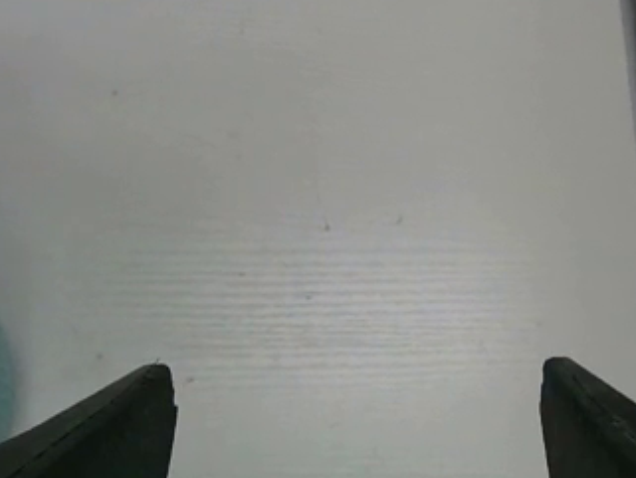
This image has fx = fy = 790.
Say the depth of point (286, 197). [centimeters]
39 cm
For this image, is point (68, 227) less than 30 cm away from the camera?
no
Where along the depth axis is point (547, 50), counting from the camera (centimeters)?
44 cm
